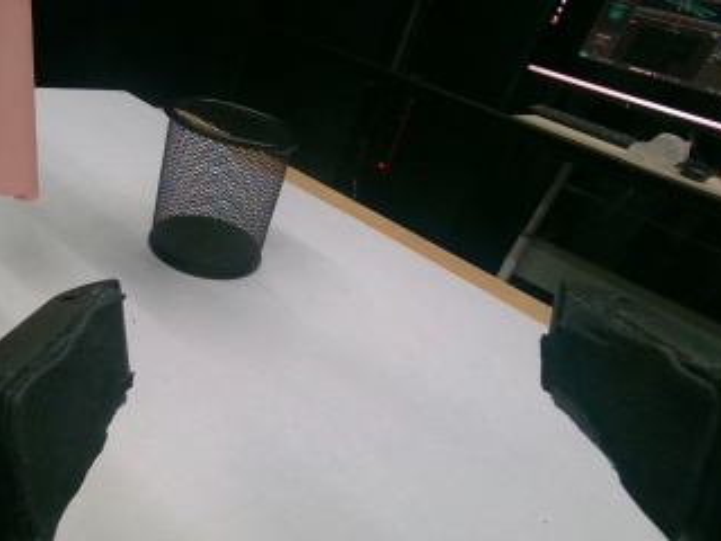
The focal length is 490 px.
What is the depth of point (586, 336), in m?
0.080
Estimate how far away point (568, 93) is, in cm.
146.4
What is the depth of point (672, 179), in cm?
98.0
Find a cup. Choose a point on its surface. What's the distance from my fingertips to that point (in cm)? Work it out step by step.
Where the fingertips would meet: at (330, 299), depth ≈ 11.2 cm
Cup: at (221, 188), depth ≈ 30.3 cm
Ahead = object depth - fingertip depth = 30.3 - 11.2 = 19.1 cm
Right of the fingertips ≈ -5.2 cm
Down from the fingertips ≈ -5.7 cm
Straight-line distance = √(ahead² + right² + down²) = √(19.1² + (-5.2)² + (-5.7)²) = 20.6 cm
